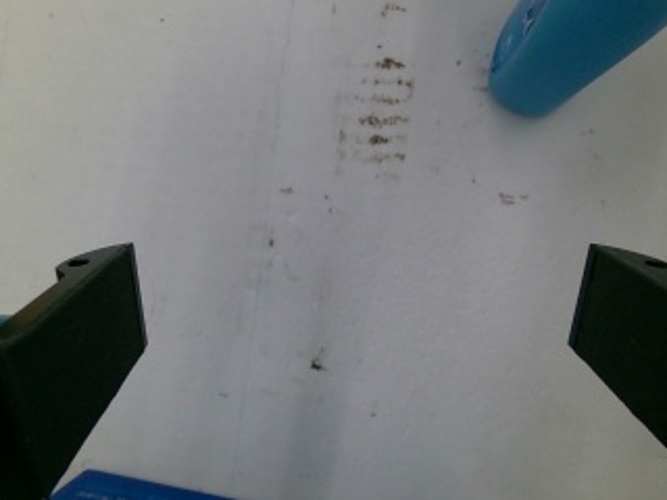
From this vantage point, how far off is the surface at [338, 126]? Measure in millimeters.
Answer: Looks like 266 mm.
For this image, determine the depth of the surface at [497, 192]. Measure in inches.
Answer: About 10.3 in.
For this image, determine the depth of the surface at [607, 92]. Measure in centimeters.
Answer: Approximately 26.0 cm.
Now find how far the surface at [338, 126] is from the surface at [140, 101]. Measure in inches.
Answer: Around 4.8 in.
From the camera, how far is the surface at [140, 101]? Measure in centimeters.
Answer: The surface at [140, 101] sits about 27.1 cm away.
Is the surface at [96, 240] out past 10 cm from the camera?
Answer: yes
